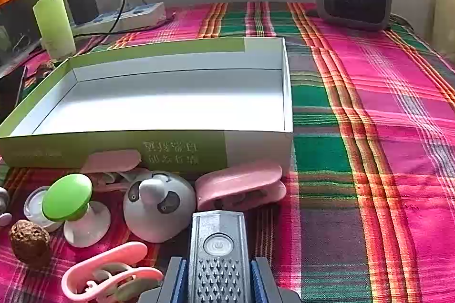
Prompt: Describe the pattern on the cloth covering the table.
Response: multicoloured plaid

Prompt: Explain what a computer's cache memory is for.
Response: Cache memory keeps frequently used data close to the processor so it can be reached quickly.

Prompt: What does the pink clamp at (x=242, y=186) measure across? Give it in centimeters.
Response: 2.5

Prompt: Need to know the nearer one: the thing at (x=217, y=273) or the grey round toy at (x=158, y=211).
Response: thing at (x=217, y=273)

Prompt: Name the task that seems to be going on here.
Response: sorting small items into a box

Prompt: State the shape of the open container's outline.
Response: The open container is rectangular.

